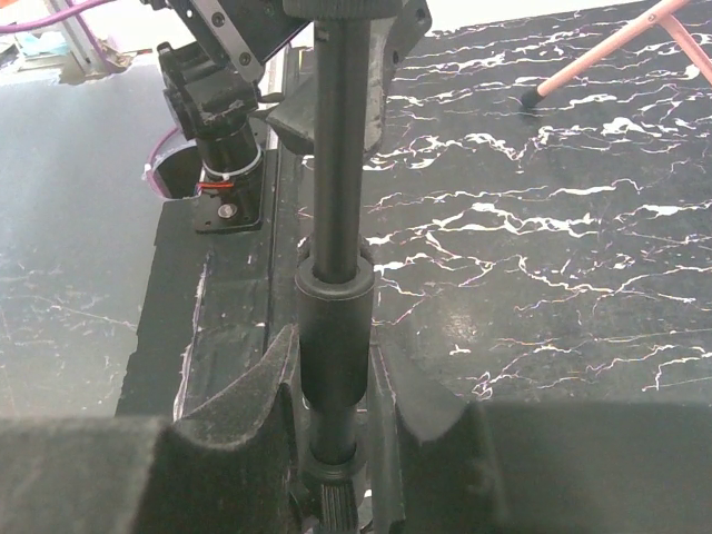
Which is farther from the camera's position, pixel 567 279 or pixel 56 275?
pixel 56 275

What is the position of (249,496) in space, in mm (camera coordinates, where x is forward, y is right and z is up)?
(61, -14, -30)

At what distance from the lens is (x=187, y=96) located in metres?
0.427

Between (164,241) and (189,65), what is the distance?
0.175 metres

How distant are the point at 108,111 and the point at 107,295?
0.328 metres

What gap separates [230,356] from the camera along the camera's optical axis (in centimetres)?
40.6

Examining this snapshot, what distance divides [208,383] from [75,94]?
21.57 inches

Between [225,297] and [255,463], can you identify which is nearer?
[255,463]

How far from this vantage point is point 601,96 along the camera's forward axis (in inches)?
22.21

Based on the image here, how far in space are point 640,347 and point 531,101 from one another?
0.315 meters

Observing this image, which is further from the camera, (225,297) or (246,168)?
(246,168)

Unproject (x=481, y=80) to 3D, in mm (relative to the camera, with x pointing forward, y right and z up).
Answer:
(606, 156, 232)

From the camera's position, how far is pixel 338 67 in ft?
0.298

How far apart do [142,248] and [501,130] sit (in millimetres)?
408

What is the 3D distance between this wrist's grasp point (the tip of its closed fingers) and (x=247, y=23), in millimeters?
163

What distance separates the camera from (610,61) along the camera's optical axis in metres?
0.602

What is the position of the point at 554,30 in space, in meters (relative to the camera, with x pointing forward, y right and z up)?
(0.658, 0.269, 0.320)

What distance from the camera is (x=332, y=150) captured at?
9.8cm

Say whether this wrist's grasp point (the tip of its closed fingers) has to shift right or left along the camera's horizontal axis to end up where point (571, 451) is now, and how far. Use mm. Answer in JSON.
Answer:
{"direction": "right", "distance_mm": 20}

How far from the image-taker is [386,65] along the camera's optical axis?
0.217 meters

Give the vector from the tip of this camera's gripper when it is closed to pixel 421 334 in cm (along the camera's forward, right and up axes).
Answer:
(25.1, 5.9, -3.5)

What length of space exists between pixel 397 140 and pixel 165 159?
28.0 cm

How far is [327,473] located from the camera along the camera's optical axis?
13.6cm

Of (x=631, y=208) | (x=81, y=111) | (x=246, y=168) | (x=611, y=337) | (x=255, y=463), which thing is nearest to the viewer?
(x=255, y=463)

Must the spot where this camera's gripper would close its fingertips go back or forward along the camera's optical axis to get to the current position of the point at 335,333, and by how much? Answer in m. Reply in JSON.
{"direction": "back", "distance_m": 0.034}

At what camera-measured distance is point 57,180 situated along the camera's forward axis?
1.884ft

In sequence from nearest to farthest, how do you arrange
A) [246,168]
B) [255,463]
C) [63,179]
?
[255,463], [246,168], [63,179]
